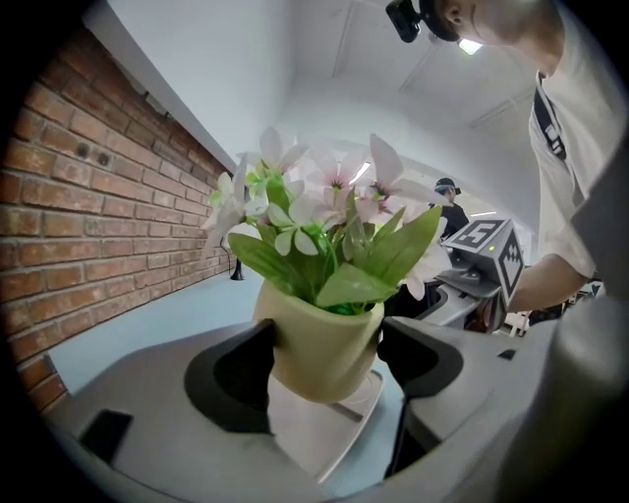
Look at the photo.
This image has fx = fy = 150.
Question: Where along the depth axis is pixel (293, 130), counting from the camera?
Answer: 44.0 inches

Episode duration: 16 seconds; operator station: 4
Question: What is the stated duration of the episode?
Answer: 16 seconds

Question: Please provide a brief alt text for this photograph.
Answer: Gripper holding a potted flowering plant

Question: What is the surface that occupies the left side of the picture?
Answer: A brick wall

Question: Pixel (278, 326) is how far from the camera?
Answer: 3.7 inches

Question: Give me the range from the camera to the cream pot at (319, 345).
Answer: 3.3 inches

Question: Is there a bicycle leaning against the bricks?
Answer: No, there is not.

